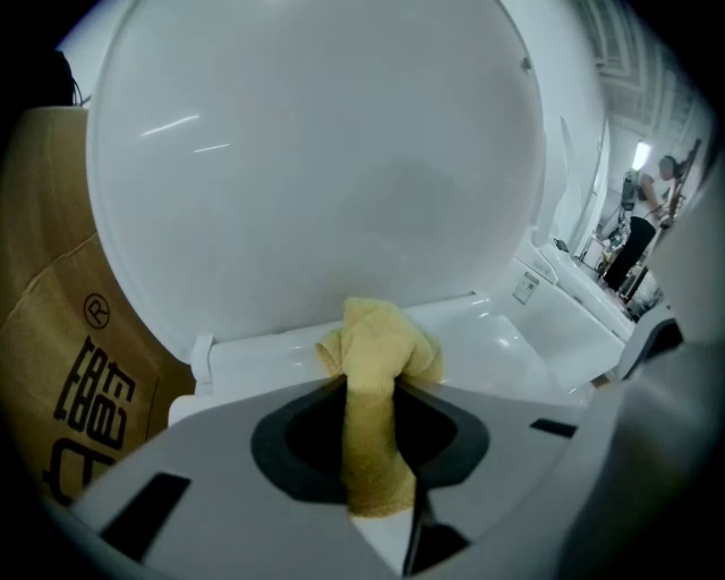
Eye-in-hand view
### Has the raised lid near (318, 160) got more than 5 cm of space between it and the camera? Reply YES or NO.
YES

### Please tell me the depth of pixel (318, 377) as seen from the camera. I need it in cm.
About 10.9 cm

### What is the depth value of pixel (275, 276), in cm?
About 9.6 cm

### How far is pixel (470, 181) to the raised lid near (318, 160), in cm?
About 11.2 cm

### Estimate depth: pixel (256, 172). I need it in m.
About 0.063 m

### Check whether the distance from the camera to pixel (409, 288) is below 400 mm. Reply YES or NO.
YES

